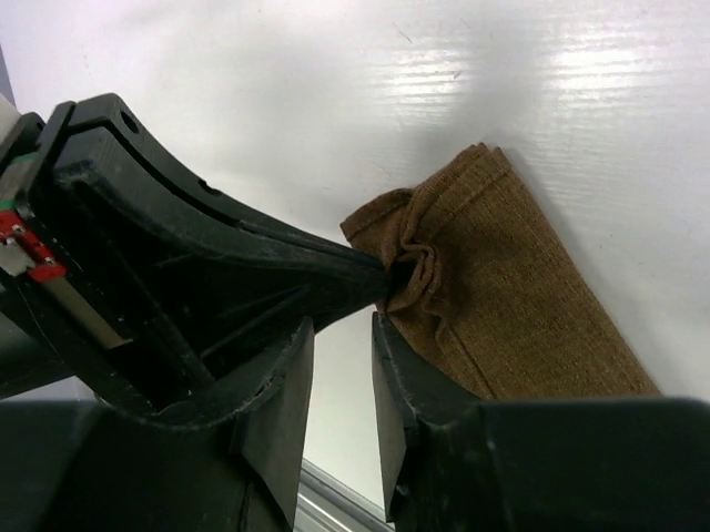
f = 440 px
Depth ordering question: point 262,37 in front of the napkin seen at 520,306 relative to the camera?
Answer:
Nope
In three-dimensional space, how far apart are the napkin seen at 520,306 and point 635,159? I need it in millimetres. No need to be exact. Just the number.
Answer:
69
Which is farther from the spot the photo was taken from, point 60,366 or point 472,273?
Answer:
point 472,273
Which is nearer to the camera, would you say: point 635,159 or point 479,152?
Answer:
point 635,159
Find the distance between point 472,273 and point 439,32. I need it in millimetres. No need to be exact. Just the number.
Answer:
102
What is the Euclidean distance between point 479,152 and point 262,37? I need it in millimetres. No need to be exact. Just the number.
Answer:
149
